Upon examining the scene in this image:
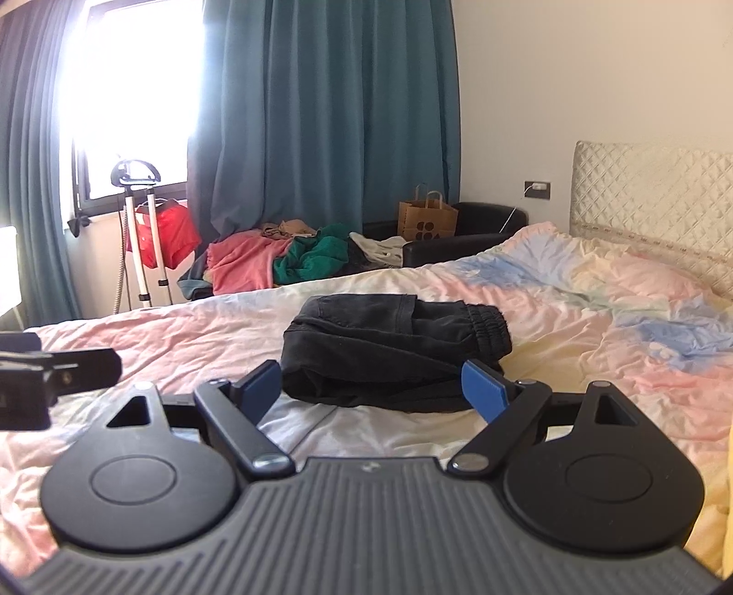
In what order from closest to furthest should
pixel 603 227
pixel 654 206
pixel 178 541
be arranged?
pixel 178 541 → pixel 654 206 → pixel 603 227

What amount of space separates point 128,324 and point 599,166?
63.91 inches

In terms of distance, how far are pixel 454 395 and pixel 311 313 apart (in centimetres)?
24.4

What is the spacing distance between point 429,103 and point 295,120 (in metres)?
0.819

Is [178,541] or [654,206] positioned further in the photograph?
[654,206]

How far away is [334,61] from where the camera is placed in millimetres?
1574

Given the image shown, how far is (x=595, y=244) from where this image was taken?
2.717 ft

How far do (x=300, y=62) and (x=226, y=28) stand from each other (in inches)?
18.83

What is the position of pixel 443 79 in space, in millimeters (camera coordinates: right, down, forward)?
(434, -1283, 1819)

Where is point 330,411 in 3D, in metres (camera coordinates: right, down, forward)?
(-0.054, 0.155, 0.402)

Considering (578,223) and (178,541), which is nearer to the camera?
(178,541)

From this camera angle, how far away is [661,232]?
2.895 ft

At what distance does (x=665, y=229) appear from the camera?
866 millimetres

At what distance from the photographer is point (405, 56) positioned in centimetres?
167.7

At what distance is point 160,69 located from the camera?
1.330 meters

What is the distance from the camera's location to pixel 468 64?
171.3 cm

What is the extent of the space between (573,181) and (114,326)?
1.623 meters

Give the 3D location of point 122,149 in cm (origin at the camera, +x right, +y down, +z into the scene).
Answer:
(-139.9, -76.2, 140.8)

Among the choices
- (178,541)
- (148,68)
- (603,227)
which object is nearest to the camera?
(178,541)

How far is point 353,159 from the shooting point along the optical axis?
1.751 metres

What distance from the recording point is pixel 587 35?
38.77 inches

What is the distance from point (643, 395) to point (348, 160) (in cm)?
171.3

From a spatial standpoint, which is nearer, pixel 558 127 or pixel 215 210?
pixel 558 127
